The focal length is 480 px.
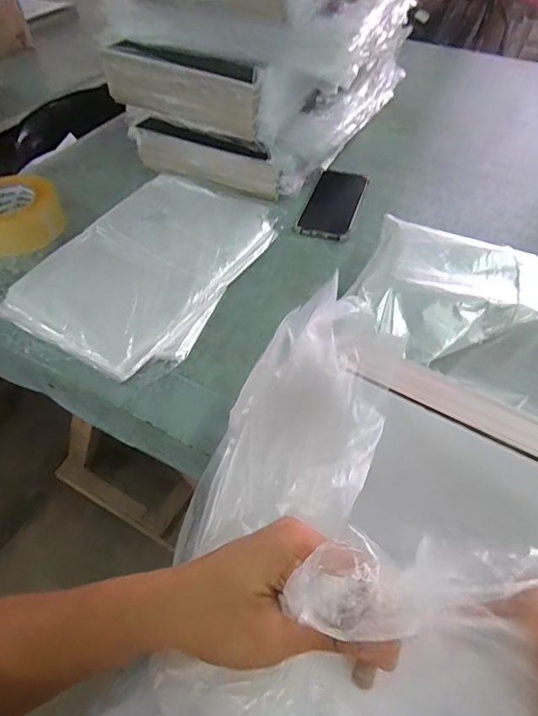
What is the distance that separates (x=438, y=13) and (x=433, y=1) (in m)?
0.521

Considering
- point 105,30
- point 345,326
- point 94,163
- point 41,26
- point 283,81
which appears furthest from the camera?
point 41,26

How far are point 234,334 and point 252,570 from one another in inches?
15.59

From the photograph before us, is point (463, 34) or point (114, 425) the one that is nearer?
point (114, 425)

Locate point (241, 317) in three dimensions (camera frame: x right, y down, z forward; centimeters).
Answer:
(-3.5, -5.2, 60.4)

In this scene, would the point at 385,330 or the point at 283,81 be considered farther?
the point at 283,81

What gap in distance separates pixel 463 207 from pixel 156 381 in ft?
1.804

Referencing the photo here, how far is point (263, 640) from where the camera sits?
0.196 m

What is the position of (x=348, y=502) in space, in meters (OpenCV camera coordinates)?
(0.045, 0.081, 0.266)

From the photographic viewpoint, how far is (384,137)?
0.920m

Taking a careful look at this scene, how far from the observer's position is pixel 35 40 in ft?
6.039

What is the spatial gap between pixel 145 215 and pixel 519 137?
29.73 inches

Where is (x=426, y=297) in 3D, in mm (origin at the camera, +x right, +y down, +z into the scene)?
(152, -58, 459)

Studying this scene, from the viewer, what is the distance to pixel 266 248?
26.82 inches

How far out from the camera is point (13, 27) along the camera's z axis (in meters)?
1.706

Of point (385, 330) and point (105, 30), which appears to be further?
point (105, 30)

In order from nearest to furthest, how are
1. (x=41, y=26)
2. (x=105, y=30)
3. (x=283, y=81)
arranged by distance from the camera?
(x=283, y=81), (x=105, y=30), (x=41, y=26)

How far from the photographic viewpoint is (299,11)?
0.576 m

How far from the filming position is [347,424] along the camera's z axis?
296 millimetres

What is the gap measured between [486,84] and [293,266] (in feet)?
2.972

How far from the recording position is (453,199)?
770 millimetres

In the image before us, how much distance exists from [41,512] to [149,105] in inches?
43.32

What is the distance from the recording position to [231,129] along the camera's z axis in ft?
2.226
